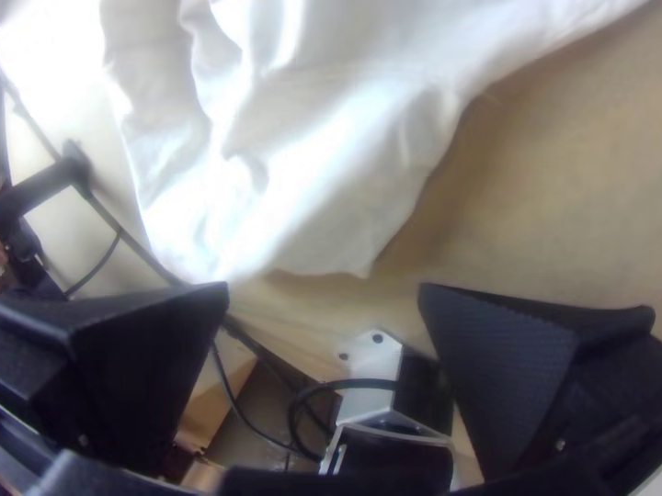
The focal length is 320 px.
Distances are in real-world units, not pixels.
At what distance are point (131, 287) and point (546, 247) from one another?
380 millimetres

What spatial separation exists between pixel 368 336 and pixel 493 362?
158 mm

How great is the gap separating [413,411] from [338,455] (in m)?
0.06

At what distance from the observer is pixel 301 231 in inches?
5.03

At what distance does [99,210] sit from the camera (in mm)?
248

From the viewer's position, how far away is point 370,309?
207 mm

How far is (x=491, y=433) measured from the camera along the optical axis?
0.225 ft

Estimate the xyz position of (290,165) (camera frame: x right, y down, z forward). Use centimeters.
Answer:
(-1.7, -3.4, 12.7)

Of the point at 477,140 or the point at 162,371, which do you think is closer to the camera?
the point at 162,371

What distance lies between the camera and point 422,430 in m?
0.18

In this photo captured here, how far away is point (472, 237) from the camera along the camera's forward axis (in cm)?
15.6

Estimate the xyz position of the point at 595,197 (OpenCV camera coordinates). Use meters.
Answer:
(0.139, -0.021, 0.121)

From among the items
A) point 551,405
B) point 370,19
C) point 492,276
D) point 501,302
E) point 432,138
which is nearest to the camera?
point 551,405

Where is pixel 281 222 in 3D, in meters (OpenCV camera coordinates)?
(-0.020, -0.010, 0.127)

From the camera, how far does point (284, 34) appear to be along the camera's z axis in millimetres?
90

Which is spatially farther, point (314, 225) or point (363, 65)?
point (314, 225)

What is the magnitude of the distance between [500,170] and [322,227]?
3.51 inches

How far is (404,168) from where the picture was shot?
0.12 meters

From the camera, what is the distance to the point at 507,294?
6.68 inches

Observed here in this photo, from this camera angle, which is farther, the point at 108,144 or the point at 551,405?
the point at 108,144

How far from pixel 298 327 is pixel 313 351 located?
0.098 feet

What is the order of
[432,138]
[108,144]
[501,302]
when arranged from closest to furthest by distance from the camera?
[501,302]
[432,138]
[108,144]

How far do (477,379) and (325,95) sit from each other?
0.358 ft
